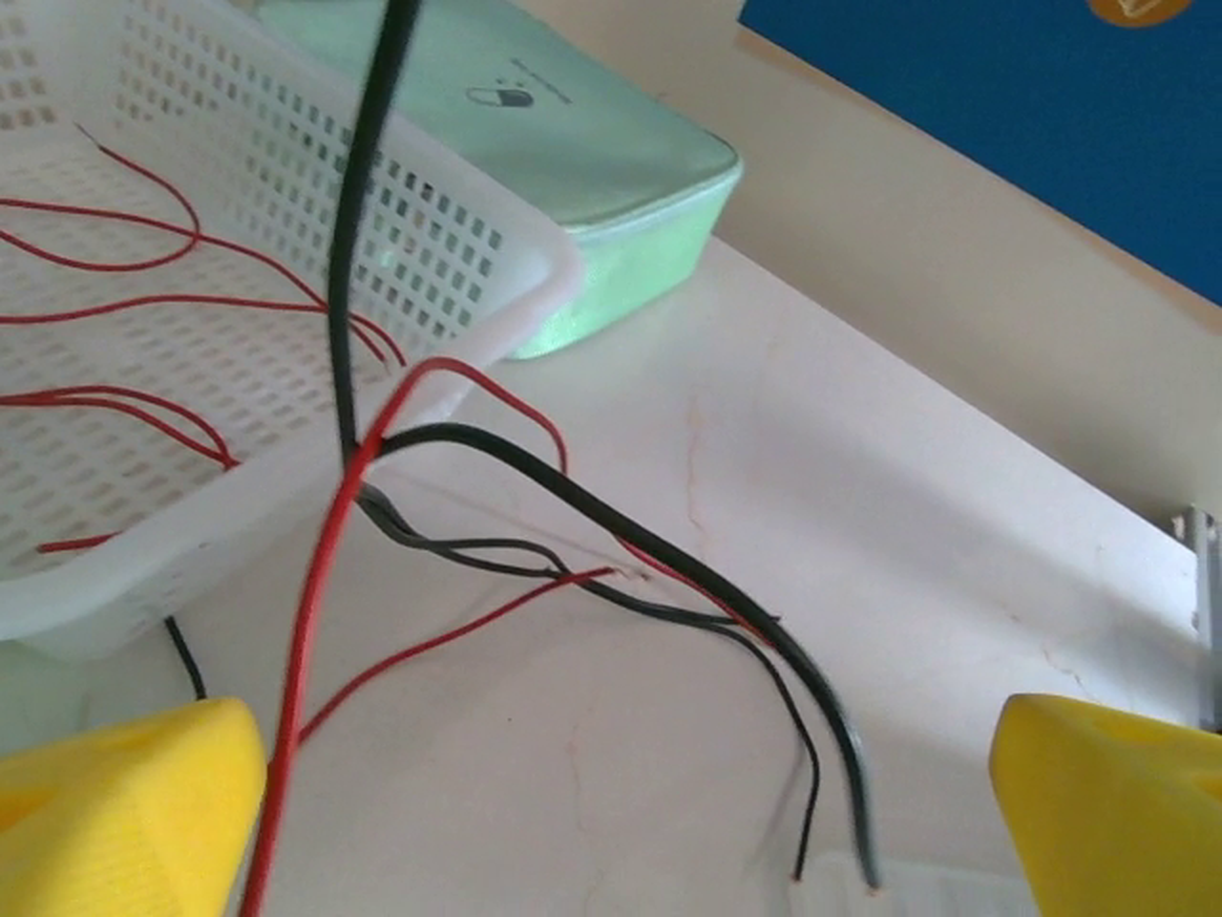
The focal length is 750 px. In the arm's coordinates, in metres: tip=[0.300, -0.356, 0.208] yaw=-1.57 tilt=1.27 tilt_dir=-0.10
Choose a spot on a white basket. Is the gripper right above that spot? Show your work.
White basket: pixel (180, 85)
Spot straight below the gripper: below the image
Gap right in the image ≈ -0.205 m
Gap up in the image ≈ 0.365 m
Image right, in the arm's axes = (cos(yaw), sin(yaw)) = (cos(-1.57), sin(-1.57)) = (0.001, -1.000)
Image up, in the arm's axes = (-sin(yaw), cos(yaw)) = (1.000, 0.001)
Move = gap right · image right + gap up · image up = -0.205 · (0.001, -1.000) + 0.365 · (1.000, 0.001) = (0.365, 0.205) m
Target = tip + move = (0.300, -0.356) + (0.365, 0.205) = (0.665, -0.151) m
Length of the move = √(0.365² + 0.205²) = 0.419 m
Lined up (within 0.02 m)? 0.419 ≥ 0.02, so no
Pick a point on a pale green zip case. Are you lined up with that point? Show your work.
Pale green zip case: pixel (638, 182)
Spot straight below the gripper: below the image
Gap right in the image ≈ 0.038 m
Gap up in the image ≈ 0.366 m
Image right, in the arm's axes = (cos(yaw), sin(yaw)) = (cos(-1.57), sin(-1.57)) = (0.001, -1.000)
Image up, in the arm's axes = (-sin(yaw), cos(yaw)) = (1.000, 0.001)
Move = gap right · image right + gap up · image up = 0.038 · (0.001, -1.000) + 0.366 · (1.000, 0.001) = (0.366, -0.038) m
Target = tip + move = (0.300, -0.356) + (0.366, -0.038) = (0.666, -0.394) m
Length of the move = √(0.366² + (-0.038)²) = 0.368 m
Lined up (within 0.02 m)? 0.368 ≥ 0.02, so no
